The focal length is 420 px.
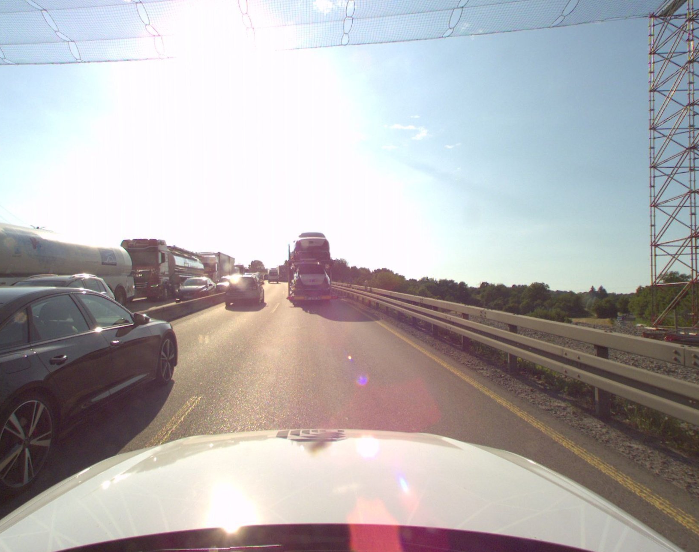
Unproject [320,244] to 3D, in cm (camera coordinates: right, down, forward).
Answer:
(-150, -149, 2035)

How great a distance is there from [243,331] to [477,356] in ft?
20.7

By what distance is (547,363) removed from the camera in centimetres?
529

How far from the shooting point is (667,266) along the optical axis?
70.9ft

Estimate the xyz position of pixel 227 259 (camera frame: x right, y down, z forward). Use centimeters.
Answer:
(-1493, -190, 4895)

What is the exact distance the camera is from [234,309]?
18.5m

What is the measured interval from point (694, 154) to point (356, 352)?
67.3 ft

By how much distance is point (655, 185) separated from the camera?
22.9 metres

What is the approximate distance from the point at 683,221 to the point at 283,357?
23645mm

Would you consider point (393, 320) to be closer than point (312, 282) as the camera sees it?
Yes

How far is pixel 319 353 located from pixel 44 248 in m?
10.9

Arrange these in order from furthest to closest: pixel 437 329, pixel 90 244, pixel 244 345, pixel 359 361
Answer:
pixel 90 244
pixel 437 329
pixel 244 345
pixel 359 361

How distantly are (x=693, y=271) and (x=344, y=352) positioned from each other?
19151mm

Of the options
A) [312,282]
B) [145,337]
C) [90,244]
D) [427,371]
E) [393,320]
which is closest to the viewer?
[145,337]

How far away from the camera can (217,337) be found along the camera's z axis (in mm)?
9905

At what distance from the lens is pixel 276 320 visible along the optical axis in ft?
45.6

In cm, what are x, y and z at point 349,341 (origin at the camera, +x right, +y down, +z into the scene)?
(-5, 149, 953)

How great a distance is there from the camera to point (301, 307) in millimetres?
20303

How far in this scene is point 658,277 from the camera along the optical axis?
2255cm

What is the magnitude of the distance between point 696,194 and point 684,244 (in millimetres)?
3463

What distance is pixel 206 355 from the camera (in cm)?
767

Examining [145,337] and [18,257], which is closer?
[145,337]
